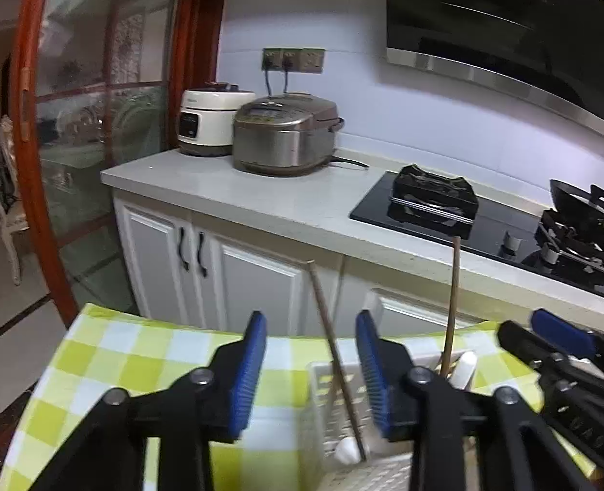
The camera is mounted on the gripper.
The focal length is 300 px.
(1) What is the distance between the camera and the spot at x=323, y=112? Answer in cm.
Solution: 77.1 cm
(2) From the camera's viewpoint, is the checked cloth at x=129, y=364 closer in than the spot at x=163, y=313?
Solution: Yes
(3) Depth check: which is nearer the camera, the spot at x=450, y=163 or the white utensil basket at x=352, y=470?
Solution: The white utensil basket at x=352, y=470
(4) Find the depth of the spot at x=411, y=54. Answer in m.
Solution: 0.733 m
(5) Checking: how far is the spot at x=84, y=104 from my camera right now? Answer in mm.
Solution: 747 mm
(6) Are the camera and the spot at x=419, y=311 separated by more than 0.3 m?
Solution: Yes
